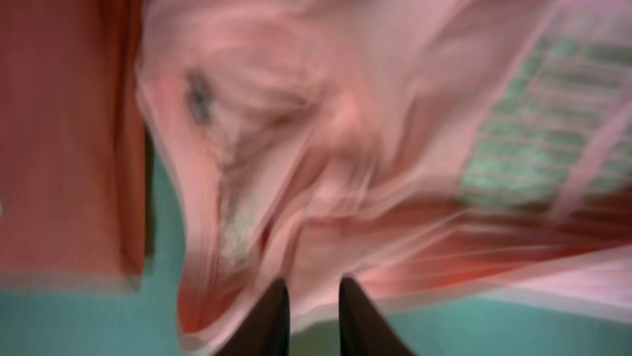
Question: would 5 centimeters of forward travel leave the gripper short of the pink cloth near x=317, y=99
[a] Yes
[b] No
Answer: a

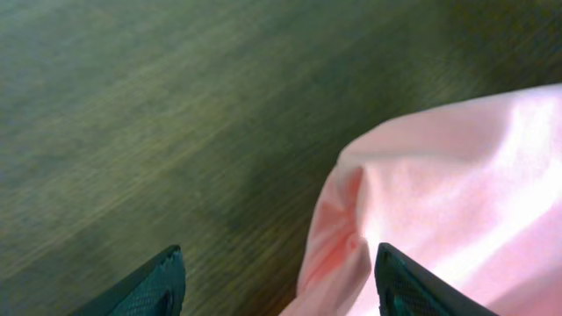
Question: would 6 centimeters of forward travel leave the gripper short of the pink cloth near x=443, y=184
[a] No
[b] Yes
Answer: a

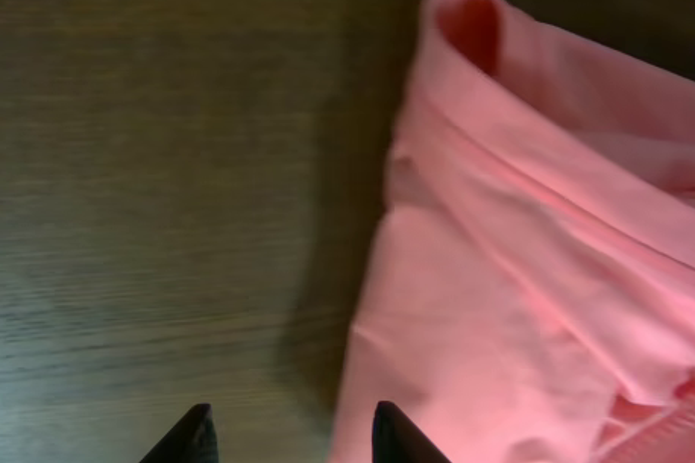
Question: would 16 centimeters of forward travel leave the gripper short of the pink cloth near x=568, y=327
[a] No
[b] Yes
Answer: a

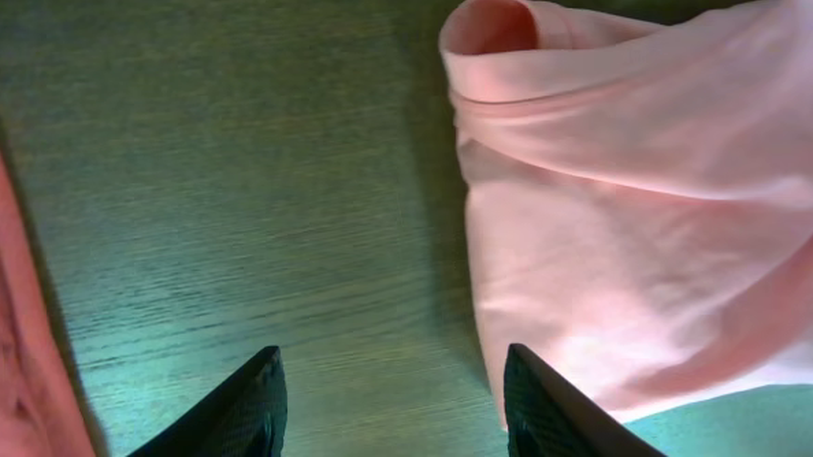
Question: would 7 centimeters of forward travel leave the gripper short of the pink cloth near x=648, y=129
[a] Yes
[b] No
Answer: a

